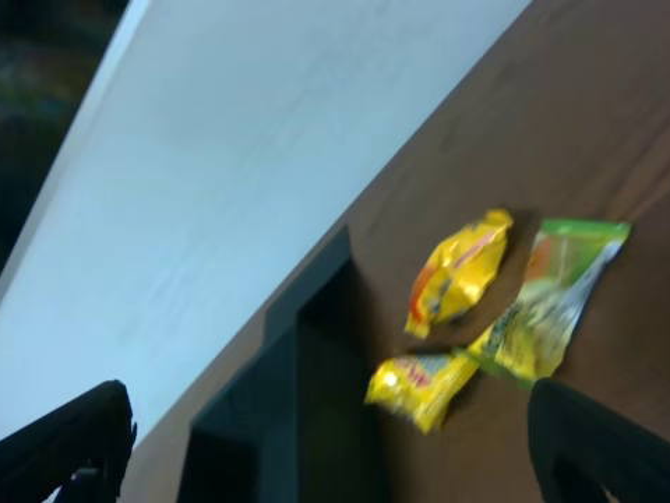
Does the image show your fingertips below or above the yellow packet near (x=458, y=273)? below
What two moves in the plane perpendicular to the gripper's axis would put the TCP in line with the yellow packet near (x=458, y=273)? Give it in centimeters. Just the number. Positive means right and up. +10, -9
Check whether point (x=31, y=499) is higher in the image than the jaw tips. no
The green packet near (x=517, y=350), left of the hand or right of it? right
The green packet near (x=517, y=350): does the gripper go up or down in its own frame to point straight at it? down
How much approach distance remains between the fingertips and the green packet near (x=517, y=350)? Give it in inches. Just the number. 5
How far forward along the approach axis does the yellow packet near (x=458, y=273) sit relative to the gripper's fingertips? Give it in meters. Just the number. 0.23
